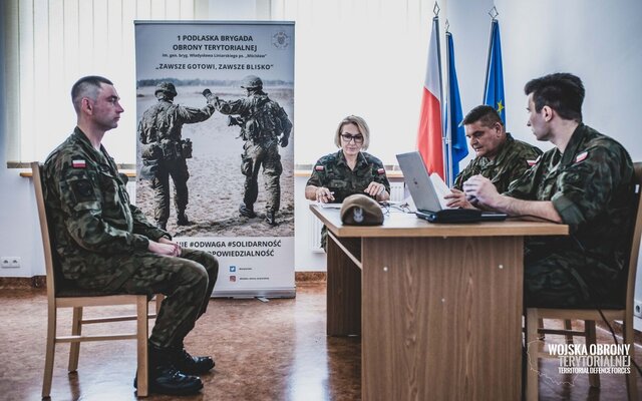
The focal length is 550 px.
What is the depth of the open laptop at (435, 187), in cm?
185.7
